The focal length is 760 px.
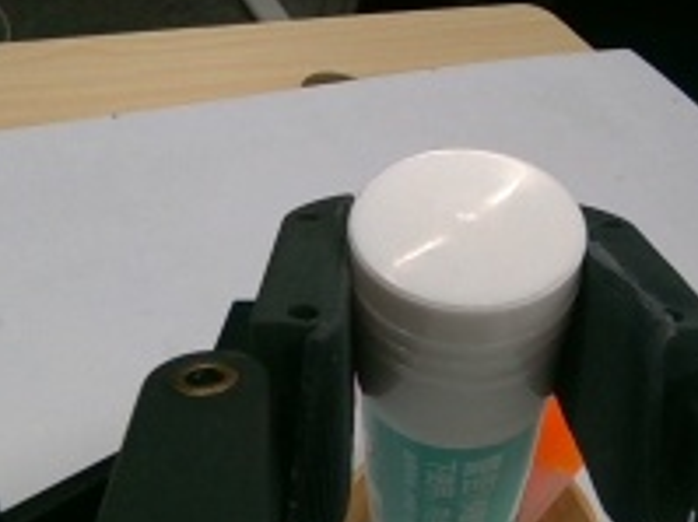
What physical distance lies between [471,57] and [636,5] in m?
0.57

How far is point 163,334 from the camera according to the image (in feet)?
1.01

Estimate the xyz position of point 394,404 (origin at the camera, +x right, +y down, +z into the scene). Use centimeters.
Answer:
(0.6, 1.9, 10.0)

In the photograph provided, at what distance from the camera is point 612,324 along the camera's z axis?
85 millimetres

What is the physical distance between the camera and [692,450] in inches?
3.03

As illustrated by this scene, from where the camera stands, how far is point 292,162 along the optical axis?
39.5cm

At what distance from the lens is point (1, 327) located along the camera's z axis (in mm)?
295

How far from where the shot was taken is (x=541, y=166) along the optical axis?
0.44 m

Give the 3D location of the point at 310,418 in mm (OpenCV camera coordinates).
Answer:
(-4, 16, 79)

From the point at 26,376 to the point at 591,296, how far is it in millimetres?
246

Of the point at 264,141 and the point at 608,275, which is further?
the point at 264,141

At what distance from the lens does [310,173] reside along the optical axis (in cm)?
39.3

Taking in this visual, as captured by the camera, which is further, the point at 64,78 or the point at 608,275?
the point at 64,78

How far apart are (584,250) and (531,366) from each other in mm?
16

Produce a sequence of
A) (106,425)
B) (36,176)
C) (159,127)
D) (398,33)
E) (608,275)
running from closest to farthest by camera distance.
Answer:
(608,275)
(106,425)
(36,176)
(159,127)
(398,33)

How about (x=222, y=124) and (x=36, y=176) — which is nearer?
(x=36, y=176)

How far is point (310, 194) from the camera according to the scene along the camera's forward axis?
383mm

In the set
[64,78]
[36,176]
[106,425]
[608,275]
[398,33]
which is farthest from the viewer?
[398,33]

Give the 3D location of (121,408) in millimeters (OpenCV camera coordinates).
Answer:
(-83, 54, 283)

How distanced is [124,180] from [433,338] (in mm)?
298

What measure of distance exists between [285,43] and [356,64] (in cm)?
4.8

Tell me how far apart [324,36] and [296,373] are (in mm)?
472

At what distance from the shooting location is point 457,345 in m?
0.09
